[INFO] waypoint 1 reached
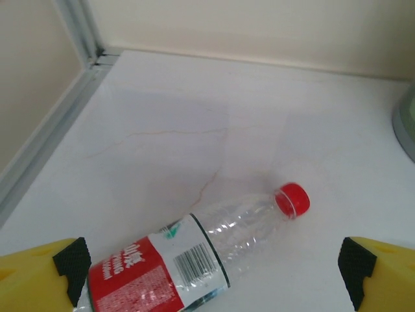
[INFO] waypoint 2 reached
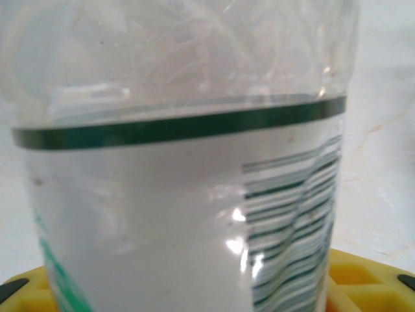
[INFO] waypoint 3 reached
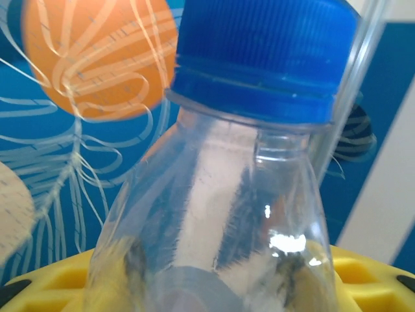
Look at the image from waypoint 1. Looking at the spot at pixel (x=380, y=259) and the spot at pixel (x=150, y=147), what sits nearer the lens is the spot at pixel (x=380, y=259).
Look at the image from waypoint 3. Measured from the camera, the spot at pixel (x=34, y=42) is 22.5 centimeters away.
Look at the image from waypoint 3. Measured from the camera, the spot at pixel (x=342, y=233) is 63.6 centimeters away.
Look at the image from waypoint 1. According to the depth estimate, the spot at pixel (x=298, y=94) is 38.0 centimeters from the camera.
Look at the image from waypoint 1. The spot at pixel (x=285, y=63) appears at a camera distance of 43.4 centimeters.
